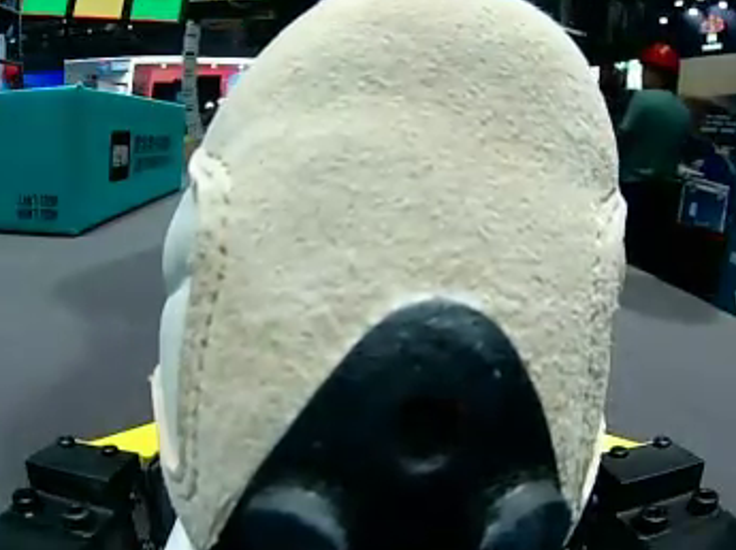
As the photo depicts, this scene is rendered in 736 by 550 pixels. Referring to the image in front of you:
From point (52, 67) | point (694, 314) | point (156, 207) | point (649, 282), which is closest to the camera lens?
point (694, 314)

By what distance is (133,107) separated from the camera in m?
0.450

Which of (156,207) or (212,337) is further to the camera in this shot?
(156,207)

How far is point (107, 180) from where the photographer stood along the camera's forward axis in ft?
1.368

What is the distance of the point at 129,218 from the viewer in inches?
17.86

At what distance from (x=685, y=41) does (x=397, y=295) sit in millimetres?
4792

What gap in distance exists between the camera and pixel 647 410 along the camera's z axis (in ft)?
0.570

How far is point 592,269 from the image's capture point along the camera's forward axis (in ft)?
0.186

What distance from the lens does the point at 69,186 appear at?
0.345 meters

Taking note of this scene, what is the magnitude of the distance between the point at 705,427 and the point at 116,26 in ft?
18.884

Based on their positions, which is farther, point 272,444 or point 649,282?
point 649,282

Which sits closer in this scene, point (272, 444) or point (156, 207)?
point (272, 444)

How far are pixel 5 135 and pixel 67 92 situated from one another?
8.5 cm

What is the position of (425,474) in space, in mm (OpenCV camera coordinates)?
(6, 23, 48)

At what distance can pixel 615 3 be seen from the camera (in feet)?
6.926

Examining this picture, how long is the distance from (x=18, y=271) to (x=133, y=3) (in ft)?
17.913

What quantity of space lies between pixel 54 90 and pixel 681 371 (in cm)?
52.6

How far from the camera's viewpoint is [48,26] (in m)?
3.739

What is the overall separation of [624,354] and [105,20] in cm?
576.4

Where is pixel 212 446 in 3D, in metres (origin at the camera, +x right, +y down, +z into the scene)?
(-0.020, 0.022, 0.054)

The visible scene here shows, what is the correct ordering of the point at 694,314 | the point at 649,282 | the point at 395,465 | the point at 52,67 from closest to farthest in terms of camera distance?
the point at 395,465, the point at 694,314, the point at 649,282, the point at 52,67

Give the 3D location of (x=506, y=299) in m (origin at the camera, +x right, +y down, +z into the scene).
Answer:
(0.017, 0.003, 0.054)

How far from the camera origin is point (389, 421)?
4.9cm
